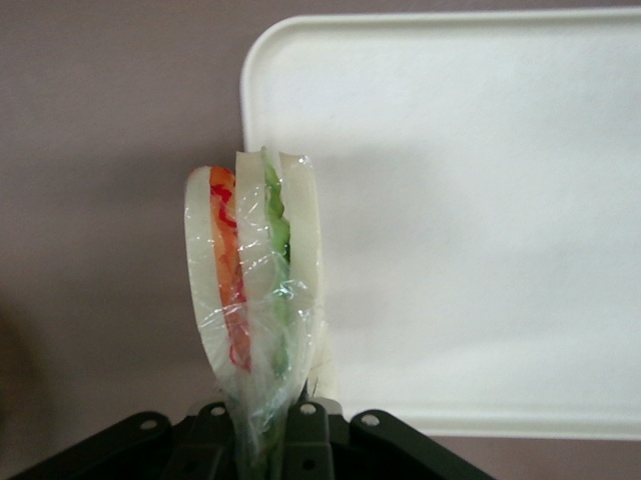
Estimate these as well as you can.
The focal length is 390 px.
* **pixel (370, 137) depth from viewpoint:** 22.2 cm.
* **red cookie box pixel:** No red cookie box in this image.
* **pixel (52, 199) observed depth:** 24.7 cm.
